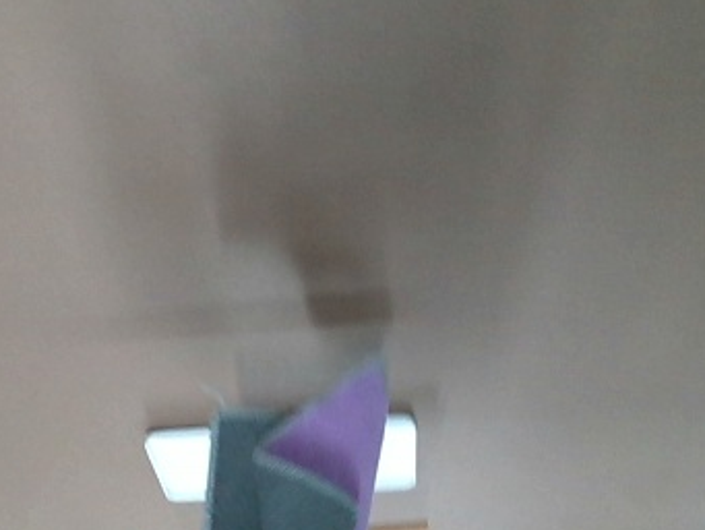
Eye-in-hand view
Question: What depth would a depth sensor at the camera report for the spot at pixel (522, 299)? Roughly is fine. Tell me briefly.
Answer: Roughly 24 in.

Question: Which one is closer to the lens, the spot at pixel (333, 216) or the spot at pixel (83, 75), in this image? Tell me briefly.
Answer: the spot at pixel (83, 75)

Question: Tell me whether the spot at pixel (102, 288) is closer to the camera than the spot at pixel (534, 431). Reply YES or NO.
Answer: YES

